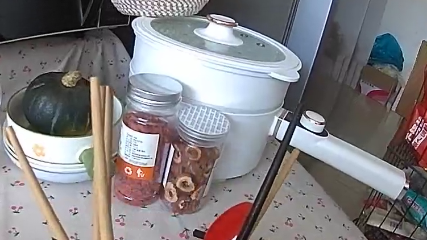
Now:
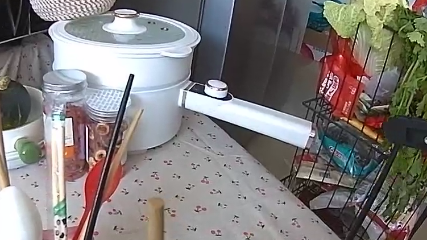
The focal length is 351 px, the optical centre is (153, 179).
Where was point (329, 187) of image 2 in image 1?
[398, 238]
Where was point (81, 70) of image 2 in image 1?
[174, 79]
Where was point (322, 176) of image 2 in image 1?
[394, 227]
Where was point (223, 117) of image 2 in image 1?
[316, 154]
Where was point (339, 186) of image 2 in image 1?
[410, 239]
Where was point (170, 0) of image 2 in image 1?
[255, 15]
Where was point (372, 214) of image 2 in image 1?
out of view
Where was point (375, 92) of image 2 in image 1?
out of view
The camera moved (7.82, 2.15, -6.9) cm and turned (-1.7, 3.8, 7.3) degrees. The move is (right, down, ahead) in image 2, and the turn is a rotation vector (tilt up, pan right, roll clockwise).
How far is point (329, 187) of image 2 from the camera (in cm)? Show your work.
Same point in image 1: (398, 238)
Lens distortion: too large to triangulate
Depth by eye: about 61.2 cm
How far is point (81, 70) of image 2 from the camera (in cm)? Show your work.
Same point in image 1: (174, 79)
Lens distortion: too large to triangulate
Depth by eye: about 45.5 cm
